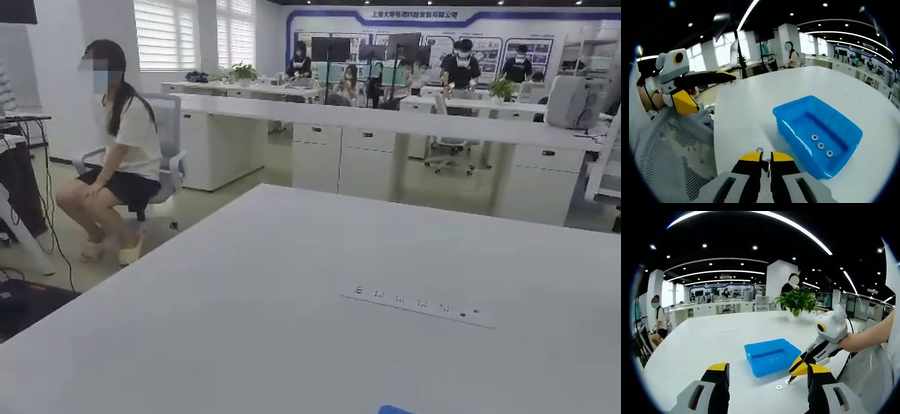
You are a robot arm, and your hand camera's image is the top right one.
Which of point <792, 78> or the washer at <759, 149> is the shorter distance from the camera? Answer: the washer at <759, 149>
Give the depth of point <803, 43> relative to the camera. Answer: 3.872 m
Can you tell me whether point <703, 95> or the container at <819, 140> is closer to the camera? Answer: the container at <819, 140>
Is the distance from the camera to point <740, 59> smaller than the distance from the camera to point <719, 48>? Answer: yes
